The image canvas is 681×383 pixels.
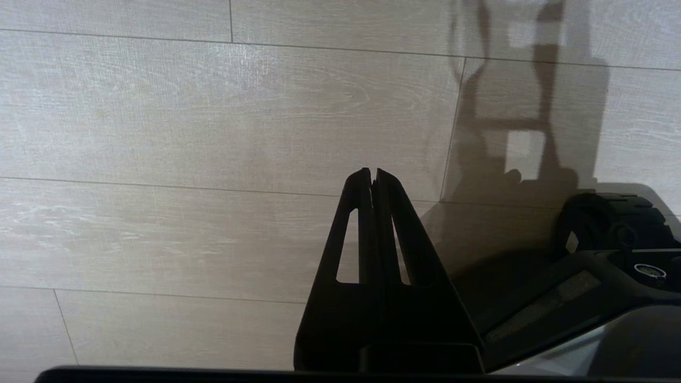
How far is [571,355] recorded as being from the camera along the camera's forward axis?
0.288m

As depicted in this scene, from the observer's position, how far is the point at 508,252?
0.528 meters

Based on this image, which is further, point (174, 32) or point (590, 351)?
point (174, 32)

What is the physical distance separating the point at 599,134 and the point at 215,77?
50.5 cm

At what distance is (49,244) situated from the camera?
1.765 ft

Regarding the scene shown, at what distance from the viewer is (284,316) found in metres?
0.583

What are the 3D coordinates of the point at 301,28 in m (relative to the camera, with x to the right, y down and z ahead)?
(-0.049, -0.197, 0.412)

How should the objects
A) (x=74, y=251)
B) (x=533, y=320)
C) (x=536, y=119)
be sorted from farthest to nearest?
(x=74, y=251) > (x=536, y=119) > (x=533, y=320)

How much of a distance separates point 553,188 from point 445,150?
0.167 metres

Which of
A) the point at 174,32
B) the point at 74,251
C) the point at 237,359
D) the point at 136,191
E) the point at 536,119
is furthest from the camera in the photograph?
the point at 237,359

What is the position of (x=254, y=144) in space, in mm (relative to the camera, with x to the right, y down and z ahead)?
(-119, -67, 468)

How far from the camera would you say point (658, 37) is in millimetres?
408

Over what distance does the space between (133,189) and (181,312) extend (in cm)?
22.8

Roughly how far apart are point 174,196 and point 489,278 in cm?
47.5

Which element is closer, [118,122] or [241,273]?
[118,122]

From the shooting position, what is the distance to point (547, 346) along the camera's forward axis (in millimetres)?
291

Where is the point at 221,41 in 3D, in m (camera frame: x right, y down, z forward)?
(-0.147, -0.186, 0.418)

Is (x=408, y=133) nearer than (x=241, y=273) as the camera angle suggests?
Yes

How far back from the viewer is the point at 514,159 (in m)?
0.471

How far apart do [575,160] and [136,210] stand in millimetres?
630

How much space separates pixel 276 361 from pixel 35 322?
0.427 meters

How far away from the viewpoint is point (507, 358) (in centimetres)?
31.0

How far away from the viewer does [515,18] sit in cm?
40.4
